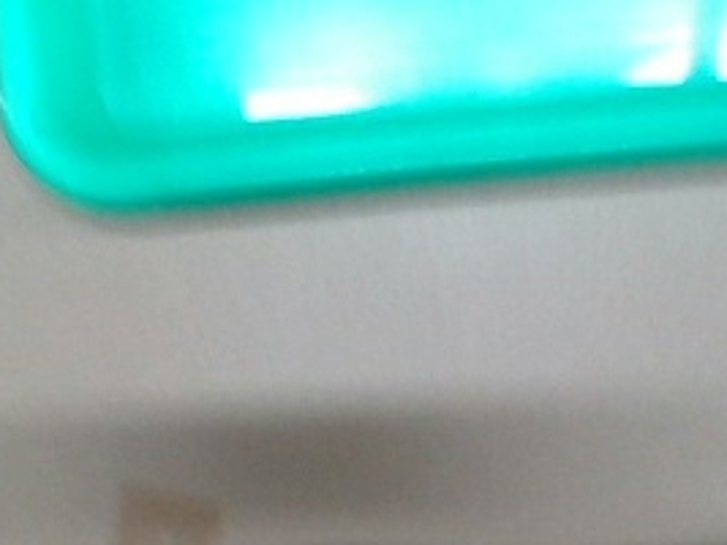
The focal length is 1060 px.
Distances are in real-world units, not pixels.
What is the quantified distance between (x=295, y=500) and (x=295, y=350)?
4.1 centimetres

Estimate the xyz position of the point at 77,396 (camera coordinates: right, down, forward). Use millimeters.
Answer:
(-79, 34, 287)

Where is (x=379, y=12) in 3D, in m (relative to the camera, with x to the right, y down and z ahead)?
(0.004, -0.067, 0.281)

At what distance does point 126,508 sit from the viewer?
11.26 inches

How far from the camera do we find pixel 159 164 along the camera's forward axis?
10.33 inches

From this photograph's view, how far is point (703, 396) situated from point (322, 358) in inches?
3.98

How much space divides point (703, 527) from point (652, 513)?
1.4cm

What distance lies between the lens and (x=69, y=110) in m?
0.274

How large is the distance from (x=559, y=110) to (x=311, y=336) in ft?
0.282

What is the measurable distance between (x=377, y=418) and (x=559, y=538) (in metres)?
0.059

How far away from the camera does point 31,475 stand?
28.7cm

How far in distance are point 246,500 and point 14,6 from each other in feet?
0.462

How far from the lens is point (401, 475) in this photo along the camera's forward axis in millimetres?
282

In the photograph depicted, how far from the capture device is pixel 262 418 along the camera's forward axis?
284 millimetres

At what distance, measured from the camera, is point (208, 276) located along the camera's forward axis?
28.5 cm

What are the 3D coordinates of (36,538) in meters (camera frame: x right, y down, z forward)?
(-0.092, 0.075, 0.287)

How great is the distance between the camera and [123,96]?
0.934 ft

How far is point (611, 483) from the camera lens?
0.279 m
